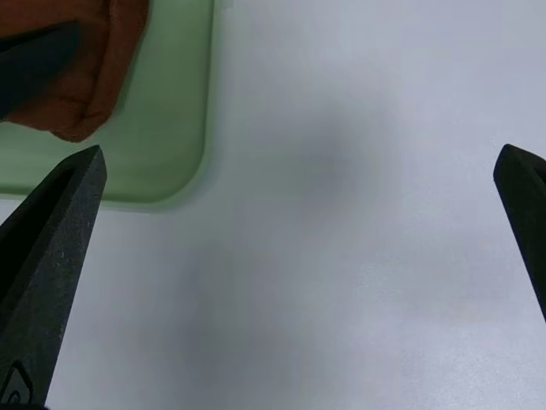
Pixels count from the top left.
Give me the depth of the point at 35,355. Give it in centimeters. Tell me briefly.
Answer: Approximately 8.1 cm.
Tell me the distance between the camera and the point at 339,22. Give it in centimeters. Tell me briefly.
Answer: 25.9 cm, roughly.
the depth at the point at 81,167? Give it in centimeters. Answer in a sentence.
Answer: It's 10.5 cm away.
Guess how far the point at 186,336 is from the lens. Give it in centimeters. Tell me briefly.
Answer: 26.5 cm, roughly.
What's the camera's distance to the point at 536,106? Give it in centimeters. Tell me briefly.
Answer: Somewhere near 24.7 cm.
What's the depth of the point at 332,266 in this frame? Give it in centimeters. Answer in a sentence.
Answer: I'd say 25.7 cm.
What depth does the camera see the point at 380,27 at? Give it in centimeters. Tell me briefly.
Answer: About 25.6 cm.
